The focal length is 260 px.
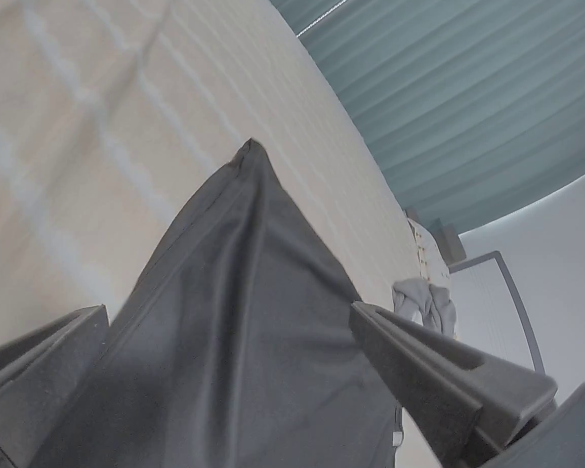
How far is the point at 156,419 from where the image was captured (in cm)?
12.4

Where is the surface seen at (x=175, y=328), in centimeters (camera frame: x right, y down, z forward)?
(-7.1, 6.3, 15.5)

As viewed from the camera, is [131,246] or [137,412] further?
[131,246]

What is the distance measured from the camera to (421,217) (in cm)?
186.1

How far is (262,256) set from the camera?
0.251 m

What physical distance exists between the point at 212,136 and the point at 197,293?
0.529ft

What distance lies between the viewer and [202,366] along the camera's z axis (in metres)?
0.164

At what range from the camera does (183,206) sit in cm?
19.2

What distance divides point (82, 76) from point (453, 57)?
5.591 feet

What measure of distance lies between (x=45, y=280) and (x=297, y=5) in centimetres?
165.9

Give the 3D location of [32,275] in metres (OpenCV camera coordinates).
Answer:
(-0.125, 0.028, 0.091)

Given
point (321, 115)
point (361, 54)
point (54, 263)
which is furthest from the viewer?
point (361, 54)

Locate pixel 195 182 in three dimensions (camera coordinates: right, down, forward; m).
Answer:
(-0.082, -0.043, 0.212)

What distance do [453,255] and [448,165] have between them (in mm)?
566

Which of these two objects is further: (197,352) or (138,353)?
(197,352)

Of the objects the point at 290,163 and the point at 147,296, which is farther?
the point at 290,163

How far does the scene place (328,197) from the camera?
0.478 metres

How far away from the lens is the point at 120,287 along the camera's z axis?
5.29 inches

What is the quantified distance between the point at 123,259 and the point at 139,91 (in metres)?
0.148

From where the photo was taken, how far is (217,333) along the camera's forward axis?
0.183 meters

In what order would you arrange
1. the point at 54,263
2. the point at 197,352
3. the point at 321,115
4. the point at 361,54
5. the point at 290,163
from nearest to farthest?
the point at 54,263 < the point at 197,352 < the point at 290,163 < the point at 321,115 < the point at 361,54

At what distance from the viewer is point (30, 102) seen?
96 mm

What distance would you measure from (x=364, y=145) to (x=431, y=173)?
697 millimetres
